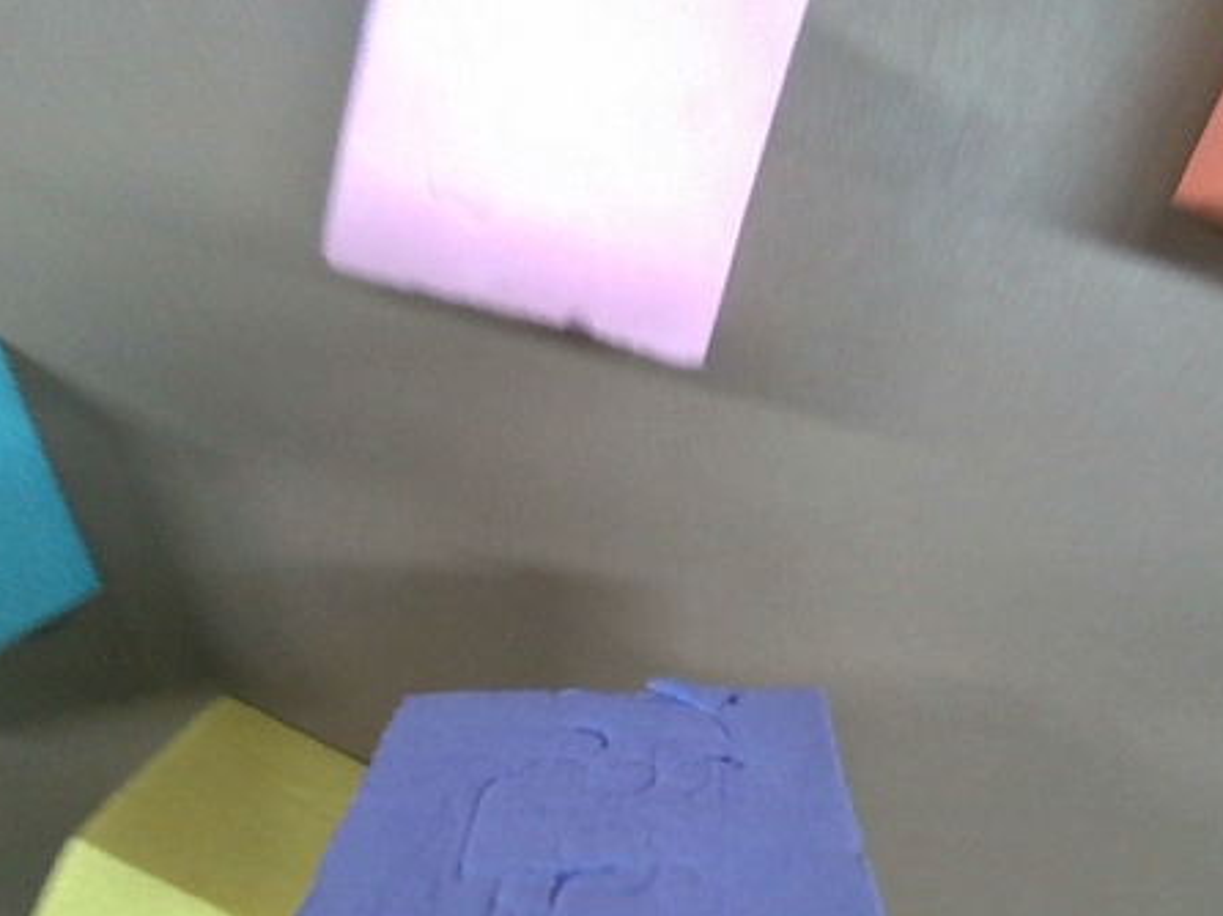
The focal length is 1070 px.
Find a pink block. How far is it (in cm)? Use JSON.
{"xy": [582, 28], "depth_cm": 14.8}
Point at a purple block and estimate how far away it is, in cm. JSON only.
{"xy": [588, 900], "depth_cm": 11.3}
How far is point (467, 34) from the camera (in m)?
0.15
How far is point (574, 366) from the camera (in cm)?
22.0
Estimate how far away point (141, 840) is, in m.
0.19
